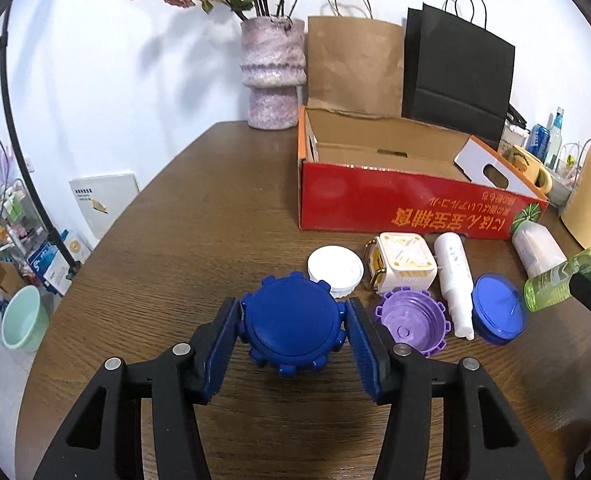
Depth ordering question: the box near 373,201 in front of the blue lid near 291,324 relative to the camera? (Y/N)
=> N
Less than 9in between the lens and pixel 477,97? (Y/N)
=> N
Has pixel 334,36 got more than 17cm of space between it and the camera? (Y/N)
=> Y
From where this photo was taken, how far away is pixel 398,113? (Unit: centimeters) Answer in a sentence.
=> The depth of pixel 398,113 is 43.8cm.
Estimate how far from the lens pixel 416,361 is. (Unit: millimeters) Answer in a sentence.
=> Pixel 416,361 is at a depth of 68mm.
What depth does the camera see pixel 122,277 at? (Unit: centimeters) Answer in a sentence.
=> Pixel 122,277 appears at a camera distance of 17.6cm.
